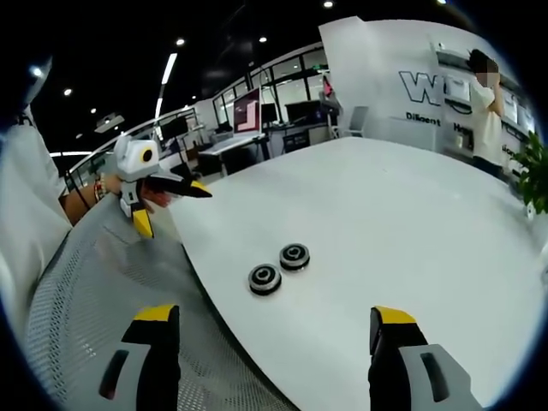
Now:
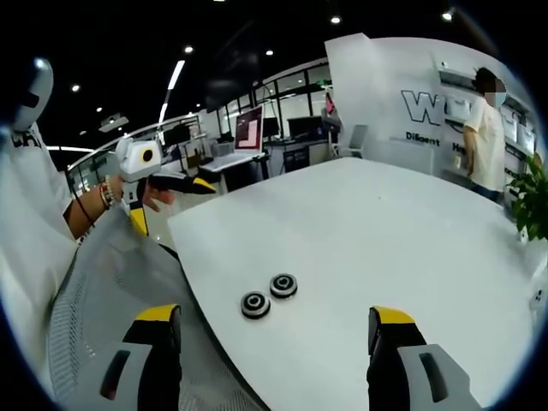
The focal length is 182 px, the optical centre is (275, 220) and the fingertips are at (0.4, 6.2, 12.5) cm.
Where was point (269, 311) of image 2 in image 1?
[279, 285]
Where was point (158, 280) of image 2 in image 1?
[164, 270]
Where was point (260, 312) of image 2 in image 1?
[270, 286]
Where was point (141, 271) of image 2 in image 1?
[146, 262]
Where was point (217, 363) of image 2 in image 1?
[227, 352]
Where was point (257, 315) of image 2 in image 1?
[267, 290]
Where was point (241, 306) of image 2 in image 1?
[248, 281]
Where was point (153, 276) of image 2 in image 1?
[159, 266]
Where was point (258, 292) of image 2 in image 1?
[267, 265]
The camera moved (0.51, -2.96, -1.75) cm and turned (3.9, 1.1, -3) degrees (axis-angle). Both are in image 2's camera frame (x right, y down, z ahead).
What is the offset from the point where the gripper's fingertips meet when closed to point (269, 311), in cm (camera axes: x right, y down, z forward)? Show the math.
Same point in image 1: (279, 285)
Lens distortion: too large to triangulate
Depth ≈ 24.4 cm
Right of the camera ≈ -0.9 cm
Down from the camera ≈ 13.4 cm
Offset = (right, down, depth) - fingertips = (-0.9, 13.4, 24.4) - (0.4, 6.2, 12.5) = (-1.3, 7.2, 11.9) cm
Between the fingers? no
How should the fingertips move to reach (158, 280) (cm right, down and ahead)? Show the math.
Same point in image 1: (164, 270)
Lens distortion: too large to triangulate
Depth ≈ 26.1 cm
Right of the camera ≈ -20.7 cm
Down from the camera ≈ 10.6 cm
Offset = (right, down, depth) - fingertips = (-20.7, 10.6, 26.1) - (0.4, 6.2, 12.5) = (-21.1, 4.4, 13.6) cm
Between the fingers? no
